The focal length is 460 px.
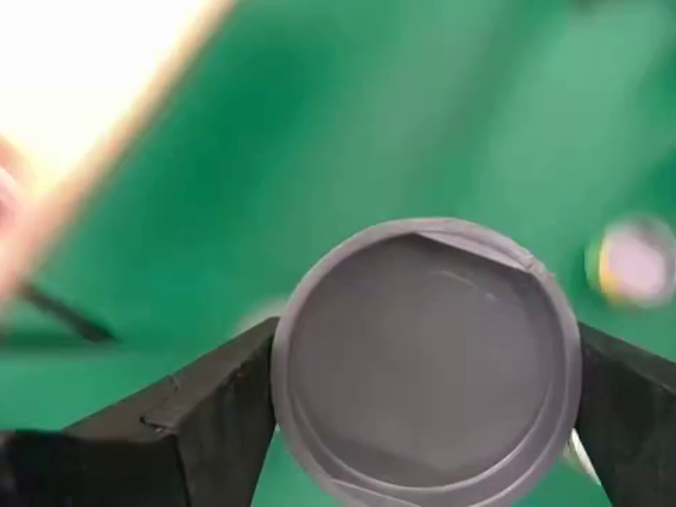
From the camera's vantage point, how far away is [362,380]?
0.098 metres

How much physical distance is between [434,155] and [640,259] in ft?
0.636

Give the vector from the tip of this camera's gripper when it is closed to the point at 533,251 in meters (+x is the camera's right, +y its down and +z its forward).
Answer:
(0.148, -0.022, 0.272)

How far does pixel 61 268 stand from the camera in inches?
14.98

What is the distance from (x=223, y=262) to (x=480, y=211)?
22.1cm

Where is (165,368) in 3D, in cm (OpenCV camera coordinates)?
(-13.2, 8.9, 36.3)

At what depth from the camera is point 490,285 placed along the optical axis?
96 mm

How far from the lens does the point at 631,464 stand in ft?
0.238

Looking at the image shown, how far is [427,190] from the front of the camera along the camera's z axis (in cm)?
39.2

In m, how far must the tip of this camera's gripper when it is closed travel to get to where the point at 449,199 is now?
0.300

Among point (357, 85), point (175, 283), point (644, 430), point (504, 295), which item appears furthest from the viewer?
point (357, 85)

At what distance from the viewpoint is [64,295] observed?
0.376m

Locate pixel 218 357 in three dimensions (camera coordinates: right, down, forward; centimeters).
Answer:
(-2.1, 1.9, 8.4)

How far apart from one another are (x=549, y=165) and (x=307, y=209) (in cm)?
22.0

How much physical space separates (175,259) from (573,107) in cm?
38.0

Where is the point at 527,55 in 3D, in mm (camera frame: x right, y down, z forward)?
(181, -189, 420)

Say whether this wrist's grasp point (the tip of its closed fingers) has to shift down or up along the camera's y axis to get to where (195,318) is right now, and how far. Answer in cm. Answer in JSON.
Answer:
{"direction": "down", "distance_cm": 3.2}

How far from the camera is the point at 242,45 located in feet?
1.385

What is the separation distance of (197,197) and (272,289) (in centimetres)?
10.0

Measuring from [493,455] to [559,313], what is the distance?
33 millimetres

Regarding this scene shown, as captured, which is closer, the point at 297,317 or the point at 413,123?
the point at 297,317

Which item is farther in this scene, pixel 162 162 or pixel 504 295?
pixel 162 162

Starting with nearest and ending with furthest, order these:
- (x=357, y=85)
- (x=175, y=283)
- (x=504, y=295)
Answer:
(x=504, y=295) < (x=175, y=283) < (x=357, y=85)

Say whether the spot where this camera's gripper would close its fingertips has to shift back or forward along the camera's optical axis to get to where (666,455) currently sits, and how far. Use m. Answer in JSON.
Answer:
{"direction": "back", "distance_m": 0.044}

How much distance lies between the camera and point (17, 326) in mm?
371

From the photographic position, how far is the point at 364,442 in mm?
97

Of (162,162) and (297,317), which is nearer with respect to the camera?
(297,317)
